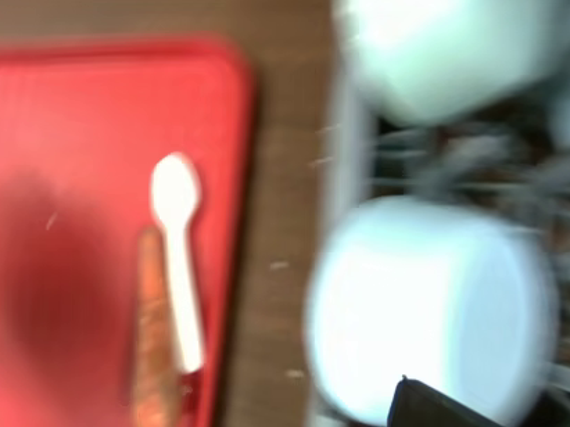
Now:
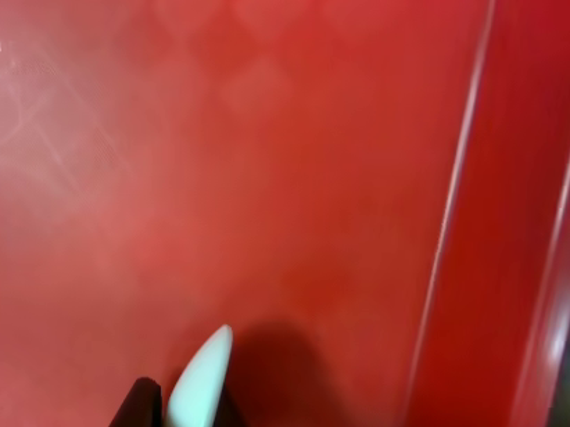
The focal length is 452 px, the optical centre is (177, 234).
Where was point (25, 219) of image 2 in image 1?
[117, 167]
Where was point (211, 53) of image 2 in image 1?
[169, 120]
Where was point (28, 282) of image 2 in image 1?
[117, 185]
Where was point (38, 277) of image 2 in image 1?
[120, 184]
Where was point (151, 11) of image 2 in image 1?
[154, 110]
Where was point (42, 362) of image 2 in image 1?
[121, 209]
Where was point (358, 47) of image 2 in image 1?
[204, 117]
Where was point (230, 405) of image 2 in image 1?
on the gripper
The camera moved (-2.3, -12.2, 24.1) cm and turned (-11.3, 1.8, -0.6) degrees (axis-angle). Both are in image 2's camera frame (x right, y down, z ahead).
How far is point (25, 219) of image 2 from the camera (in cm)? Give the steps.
Match in image 1: (117, 167)
Lens distortion: small
With the camera's turn undone = (117, 167) rotated by (11.3, -1.8, 0.6) degrees = (100, 71)
Shift in y = 71 - 219 = -148 px
Pixels from centre = 71 - 234 = -163 px
Depth = (focal length * move down - pixels from centre * move ahead) / shift = (452 * (-12.2) - (-163) * 24.1) / (-148) = (-5514.4 - (-3928.3)) / (-148) = -1586.1 / (-148) = 10.7 cm
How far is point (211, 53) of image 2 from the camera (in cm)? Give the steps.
Match in image 1: (169, 120)
Lens distortion: small
With the camera's turn undone = (169, 120) rotated by (11.3, -1.8, 0.6) degrees = (155, 18)
Shift in x = 155 - 211 = -56 px
Pixels from centre = 155 - 177 = -22 px
Depth = (focal length * move right - pixels from centre * move ahead) / shift = (452 * (-2.3) - (-22) * 24.1) / (-56) = (-1039.6 - (-530.2)) / (-56) = -509.4 / (-56) = 9.1 cm
